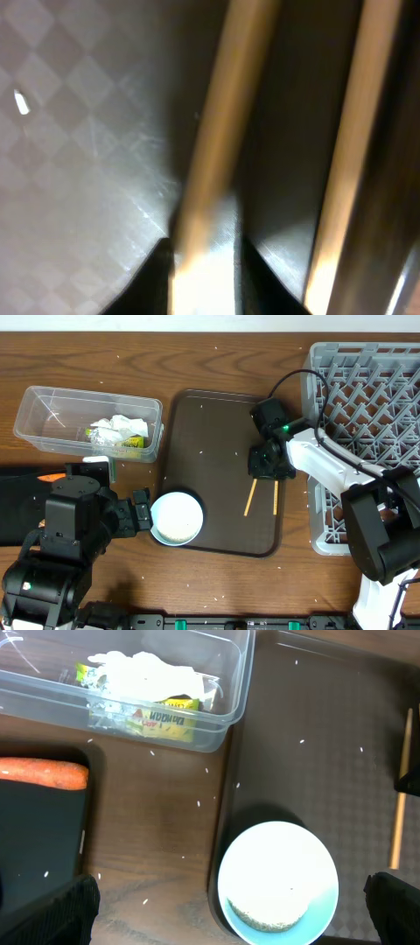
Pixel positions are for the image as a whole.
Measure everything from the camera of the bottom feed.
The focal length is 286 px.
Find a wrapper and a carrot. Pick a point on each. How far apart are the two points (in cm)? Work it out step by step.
Wrapper: at (160, 717), depth: about 27.5 cm
Carrot: at (19, 773), depth: about 28.4 cm
Difference in the image plane: about 15.5 cm
Depth difference = 28.4 - 27.5 = 0.9 cm
Distance = sqrt(difference in the image plane^2 + depth difference^2) = sqrt(15.5^2 + 0.9^2) = 15.5 cm
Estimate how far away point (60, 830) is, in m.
0.292
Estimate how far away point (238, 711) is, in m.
0.263
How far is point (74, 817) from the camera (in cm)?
29.7
